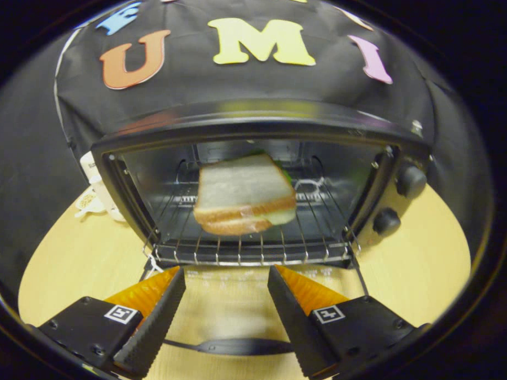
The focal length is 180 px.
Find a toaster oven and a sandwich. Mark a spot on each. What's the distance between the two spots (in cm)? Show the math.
Toaster oven: at (353, 158), depth ≈ 16.3 cm
Sandwich: at (245, 204), depth ≈ 17.3 cm
Difference across the image ≈ 13.9 cm
Depth difference = 17.3 − 16.3 = 1.0 cm
Distance = √(difference across the image² + depth difference²) = √(13.9² + 1.0²) = 13.9 cm
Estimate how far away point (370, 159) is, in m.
0.129
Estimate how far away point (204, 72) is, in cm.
44.4
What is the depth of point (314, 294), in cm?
9.3
